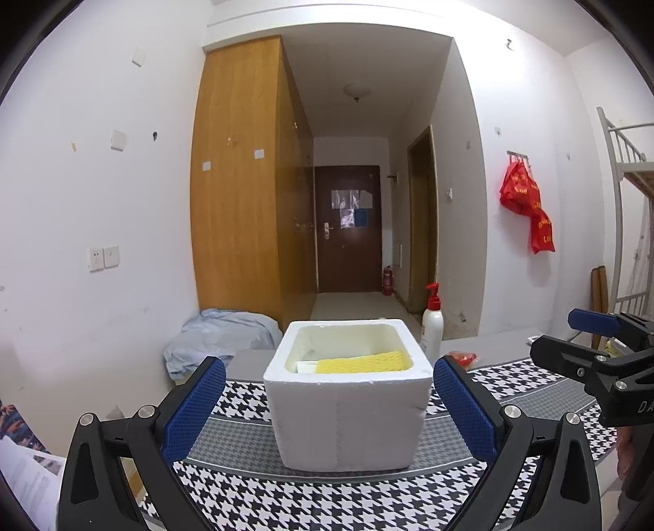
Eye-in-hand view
sensor-to-pixel (146, 409) distance (cm): 6.3
pixel (395, 298) depth (cm): 361.6
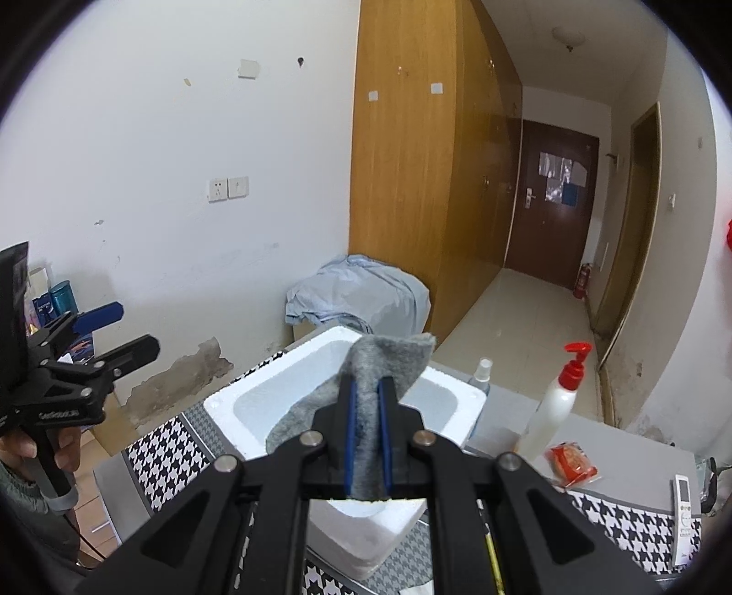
sensor-to-pixel (422, 221) distance (cm): 132.7
pixel (559, 143) depth (cm): 234.2
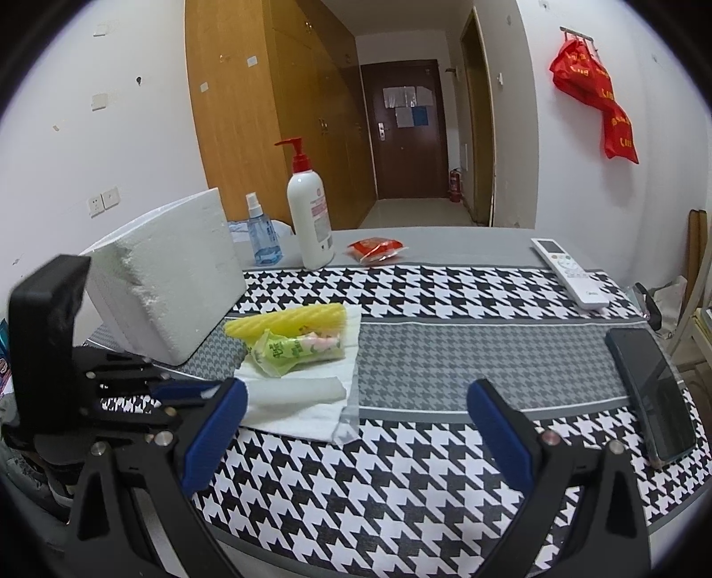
sensor-to-pixel (522, 318) distance (cm): 25.5
pixel (438, 459) depth (cm): 15.5
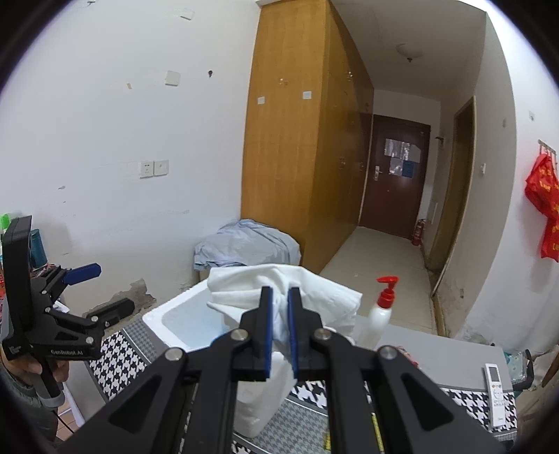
sensor-to-pixel (445, 141) distance (cm): 211.3
pixel (196, 245) depth (cm): 139.2
